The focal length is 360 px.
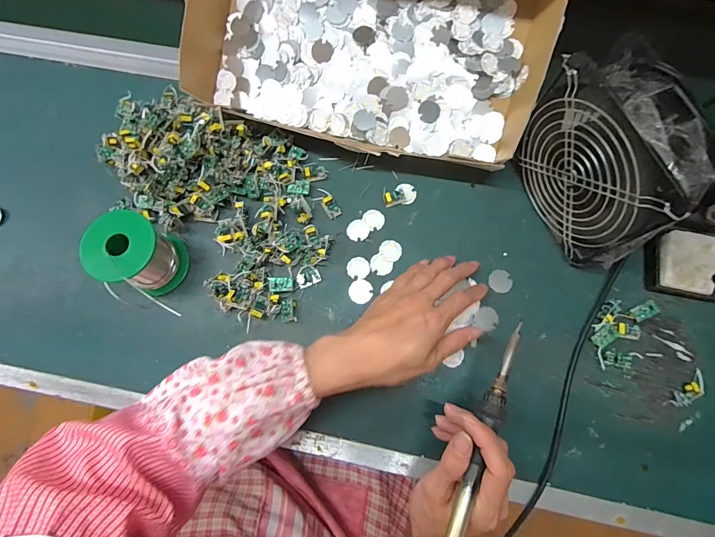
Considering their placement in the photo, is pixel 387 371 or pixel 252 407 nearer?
pixel 252 407

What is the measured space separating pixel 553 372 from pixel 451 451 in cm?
15.5

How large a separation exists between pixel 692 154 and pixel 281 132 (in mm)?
376

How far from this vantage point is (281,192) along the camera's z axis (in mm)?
406

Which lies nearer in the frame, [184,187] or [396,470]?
[396,470]

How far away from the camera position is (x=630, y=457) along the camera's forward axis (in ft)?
1.129

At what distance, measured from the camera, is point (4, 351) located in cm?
38.3

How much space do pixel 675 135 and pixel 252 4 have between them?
0.442 metres

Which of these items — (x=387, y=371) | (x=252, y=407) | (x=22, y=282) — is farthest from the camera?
(x=22, y=282)

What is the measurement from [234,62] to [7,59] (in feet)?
1.011

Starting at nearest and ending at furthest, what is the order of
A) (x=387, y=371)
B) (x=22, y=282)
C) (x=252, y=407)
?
(x=252, y=407), (x=387, y=371), (x=22, y=282)

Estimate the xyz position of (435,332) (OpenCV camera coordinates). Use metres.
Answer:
(0.067, 0.055, 0.313)

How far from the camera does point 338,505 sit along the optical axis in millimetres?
463

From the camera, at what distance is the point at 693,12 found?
0.444 metres

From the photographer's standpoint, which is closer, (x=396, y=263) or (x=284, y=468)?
(x=396, y=263)

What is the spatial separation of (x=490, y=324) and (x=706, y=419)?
0.711ft

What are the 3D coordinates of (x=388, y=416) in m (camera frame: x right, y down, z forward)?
(0.031, 0.147, 0.362)

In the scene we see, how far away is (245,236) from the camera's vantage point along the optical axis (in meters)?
0.388

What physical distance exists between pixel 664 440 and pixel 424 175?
1.163 feet

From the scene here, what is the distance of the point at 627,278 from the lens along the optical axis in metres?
0.387

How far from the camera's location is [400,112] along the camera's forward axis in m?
0.411

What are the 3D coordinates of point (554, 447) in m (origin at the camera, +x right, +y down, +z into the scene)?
(0.188, 0.171, 0.347)

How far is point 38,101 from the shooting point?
1.507 feet
